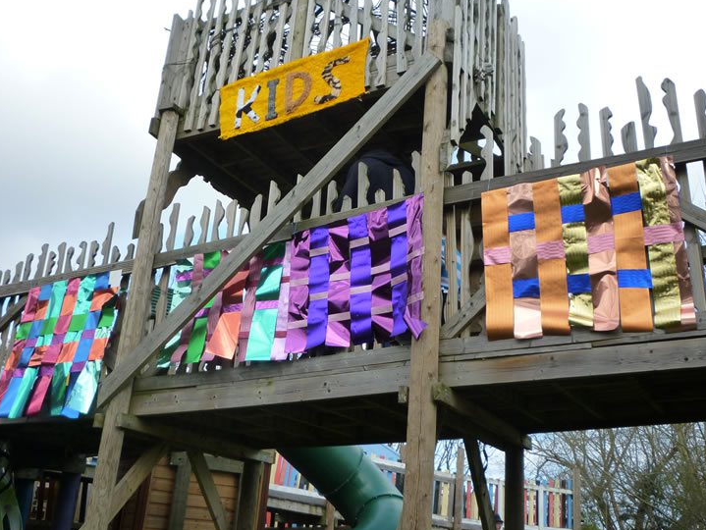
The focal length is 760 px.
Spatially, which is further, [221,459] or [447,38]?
[221,459]

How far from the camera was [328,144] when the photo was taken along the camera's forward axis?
28.3ft

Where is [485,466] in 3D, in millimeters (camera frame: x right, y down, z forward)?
(1222, 1861, 7027)

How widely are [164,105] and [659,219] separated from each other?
17.9 feet

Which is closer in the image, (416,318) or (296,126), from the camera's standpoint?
(416,318)

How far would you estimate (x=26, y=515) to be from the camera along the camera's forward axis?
11.1m

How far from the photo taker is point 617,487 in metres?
23.1

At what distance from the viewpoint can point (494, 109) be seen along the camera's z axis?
7.87 metres

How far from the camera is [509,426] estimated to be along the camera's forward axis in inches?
279

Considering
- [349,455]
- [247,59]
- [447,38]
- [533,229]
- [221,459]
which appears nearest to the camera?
[533,229]

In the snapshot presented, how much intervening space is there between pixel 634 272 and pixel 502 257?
0.94 metres

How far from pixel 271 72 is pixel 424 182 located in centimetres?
254

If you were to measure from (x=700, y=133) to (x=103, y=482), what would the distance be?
5.81 meters

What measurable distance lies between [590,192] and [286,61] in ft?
12.8

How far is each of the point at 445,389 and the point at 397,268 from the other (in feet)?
3.64

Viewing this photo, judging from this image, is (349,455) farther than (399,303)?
Yes

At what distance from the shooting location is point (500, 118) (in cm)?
797

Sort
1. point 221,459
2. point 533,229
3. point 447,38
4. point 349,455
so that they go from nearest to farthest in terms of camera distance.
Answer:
point 533,229
point 447,38
point 349,455
point 221,459

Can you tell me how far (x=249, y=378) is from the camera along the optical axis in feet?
21.5

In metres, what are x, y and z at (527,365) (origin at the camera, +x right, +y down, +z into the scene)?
(1.20, 0.69, 5.22)

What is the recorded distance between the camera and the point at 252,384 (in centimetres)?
653

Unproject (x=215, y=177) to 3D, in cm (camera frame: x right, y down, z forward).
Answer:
(-169, -108, 935)

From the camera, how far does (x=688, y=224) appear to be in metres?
5.05
